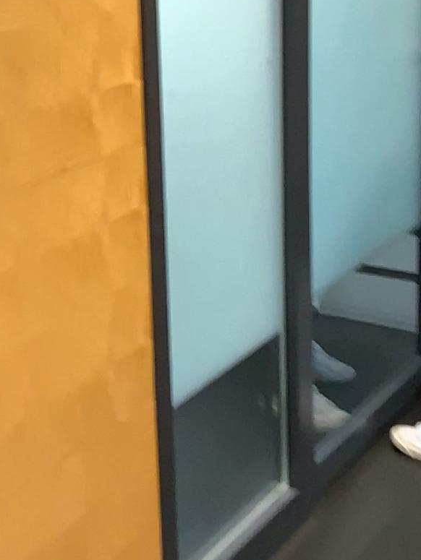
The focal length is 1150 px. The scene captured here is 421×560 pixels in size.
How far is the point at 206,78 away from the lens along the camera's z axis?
2.29 metres

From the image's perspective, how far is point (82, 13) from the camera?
73.4 inches

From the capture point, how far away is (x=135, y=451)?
2241 mm

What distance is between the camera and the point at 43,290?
6.23 ft

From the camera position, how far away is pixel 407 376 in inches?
138

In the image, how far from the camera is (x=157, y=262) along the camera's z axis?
7.24ft

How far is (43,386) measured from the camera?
1.95 metres

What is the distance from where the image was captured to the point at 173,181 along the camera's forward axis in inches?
87.2

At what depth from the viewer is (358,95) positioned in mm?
3136
